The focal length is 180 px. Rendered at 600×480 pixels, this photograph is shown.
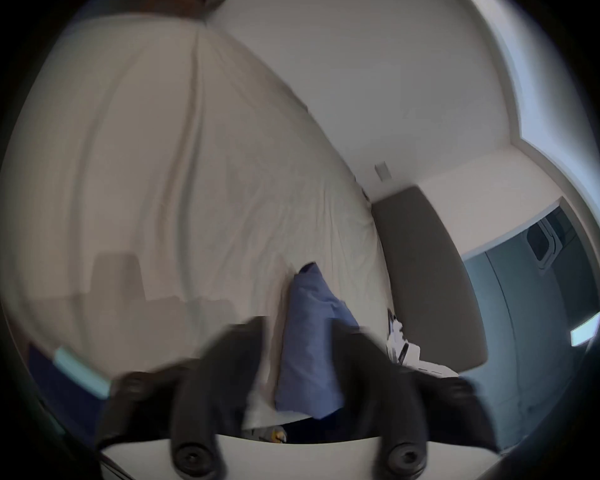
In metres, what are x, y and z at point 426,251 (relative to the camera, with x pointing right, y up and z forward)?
(0.829, -0.076, 0.984)

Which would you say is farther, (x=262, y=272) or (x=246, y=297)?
(x=262, y=272)

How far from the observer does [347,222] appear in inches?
26.87

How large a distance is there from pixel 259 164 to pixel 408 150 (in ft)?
4.767

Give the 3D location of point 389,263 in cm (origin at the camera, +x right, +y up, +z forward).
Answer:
(61.7, -16.5, 112.8)

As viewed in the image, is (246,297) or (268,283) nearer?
(246,297)

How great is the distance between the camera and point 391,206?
4.653 feet

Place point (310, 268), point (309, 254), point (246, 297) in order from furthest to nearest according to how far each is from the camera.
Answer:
point (309, 254)
point (310, 268)
point (246, 297)

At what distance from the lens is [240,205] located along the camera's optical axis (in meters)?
0.248

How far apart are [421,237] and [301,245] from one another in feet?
3.638

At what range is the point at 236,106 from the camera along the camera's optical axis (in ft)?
1.107

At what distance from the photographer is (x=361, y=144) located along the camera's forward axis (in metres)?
1.247

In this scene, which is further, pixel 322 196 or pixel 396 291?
pixel 396 291

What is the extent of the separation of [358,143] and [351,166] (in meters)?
0.220

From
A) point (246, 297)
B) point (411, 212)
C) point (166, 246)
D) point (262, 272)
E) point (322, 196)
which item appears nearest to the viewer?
point (166, 246)

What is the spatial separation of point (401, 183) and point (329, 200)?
49.67 inches

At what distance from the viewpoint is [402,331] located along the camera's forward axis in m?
0.817

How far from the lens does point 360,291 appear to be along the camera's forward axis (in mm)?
539

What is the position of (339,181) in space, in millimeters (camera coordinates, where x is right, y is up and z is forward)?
(205, 303, 874)

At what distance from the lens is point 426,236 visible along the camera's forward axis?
1.038 metres

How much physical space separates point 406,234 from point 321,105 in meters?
1.133

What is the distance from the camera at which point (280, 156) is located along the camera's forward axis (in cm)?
41.7

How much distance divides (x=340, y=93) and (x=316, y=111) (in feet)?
0.750
